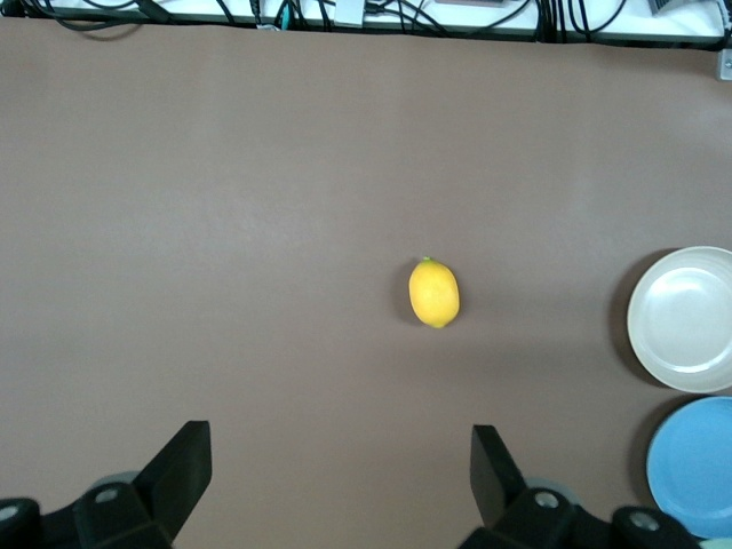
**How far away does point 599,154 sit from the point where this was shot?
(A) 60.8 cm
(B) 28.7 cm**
A

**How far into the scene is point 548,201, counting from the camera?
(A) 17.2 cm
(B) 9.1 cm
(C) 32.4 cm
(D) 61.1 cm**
D

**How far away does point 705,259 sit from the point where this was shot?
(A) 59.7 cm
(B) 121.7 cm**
A

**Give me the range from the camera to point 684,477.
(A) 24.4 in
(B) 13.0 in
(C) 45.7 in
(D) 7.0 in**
A

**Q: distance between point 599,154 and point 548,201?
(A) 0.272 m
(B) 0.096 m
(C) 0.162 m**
B

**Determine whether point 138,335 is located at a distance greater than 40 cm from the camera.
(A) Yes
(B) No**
A

